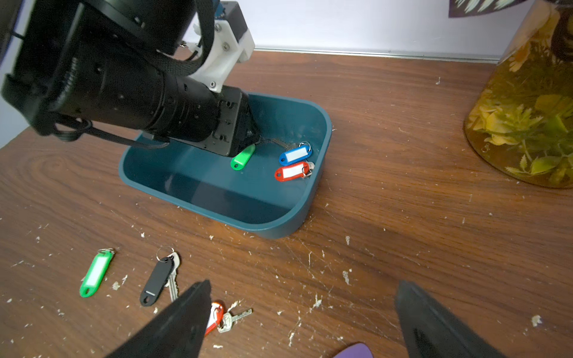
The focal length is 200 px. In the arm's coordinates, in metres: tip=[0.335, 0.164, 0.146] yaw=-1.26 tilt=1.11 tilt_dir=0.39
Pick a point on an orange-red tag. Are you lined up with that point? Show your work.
Orange-red tag: at (218, 310)
Where the gripper would land if lowered vertically: (316, 317)
Gap right in the image ≈ -0.101 m
Gap up in the image ≈ 0.006 m
Image right, in the arm's axes = (cos(yaw), sin(yaw)) = (cos(-1.26), sin(-1.26)) = (0.306, -0.952)
Image up, in the arm's axes = (-sin(yaw), cos(yaw)) = (0.952, 0.306)
Move = gap right × image right + gap up × image up = -0.101 × (0.306, -0.952) + 0.006 × (0.952, 0.306) = (-0.025, 0.098) m
Target = tip + move = (0.335, 0.164) + (-0.025, 0.098) = (0.310, 0.262) m
Length of the move = √((-0.025)² + 0.098²) = 0.101 m
Lined up (within 0.02 m)? 0.101 ≥ 0.02, so no
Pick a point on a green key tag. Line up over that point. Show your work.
Green key tag: at (90, 285)
Where the gripper would land if lowered vertically: (316, 317)
Gap right in the image ≈ -0.273 m
Gap up in the image ≈ 0.032 m
Image right, in the arm's axes = (cos(yaw), sin(yaw)) = (cos(-1.26), sin(-1.26)) = (0.306, -0.952)
Image up, in the arm's axes = (-sin(yaw), cos(yaw)) = (0.952, 0.306)
Move = gap right × image right + gap up × image up = -0.273 × (0.306, -0.952) + 0.032 × (0.952, 0.306) = (-0.053, 0.270) m
Target = tip + move = (0.335, 0.164) + (-0.053, 0.270) = (0.282, 0.434) m
Length of the move = √((-0.053)² + 0.270²) = 0.275 m
Lined up before moving (within 0.02 m)? 0.275 ≥ 0.02, so no
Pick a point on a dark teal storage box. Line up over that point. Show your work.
Dark teal storage box: at (189, 177)
Where the gripper would land if lowered vertically: (316, 317)
Gap right in the image ≈ -0.187 m
Gap up in the image ≈ 0.173 m
Image right, in the arm's axes = (cos(yaw), sin(yaw)) = (cos(-1.26), sin(-1.26)) = (0.306, -0.952)
Image up, in the arm's axes = (-sin(yaw), cos(yaw)) = (0.952, 0.306)
Move = gap right × image right + gap up × image up = -0.187 × (0.306, -0.952) + 0.173 × (0.952, 0.306) = (0.107, 0.231) m
Target = tip + move = (0.335, 0.164) + (0.107, 0.231) = (0.442, 0.395) m
Length of the move = √(0.107² + 0.231²) = 0.255 m
Lined up before moving (within 0.02 m)? 0.255 ≥ 0.02, so no
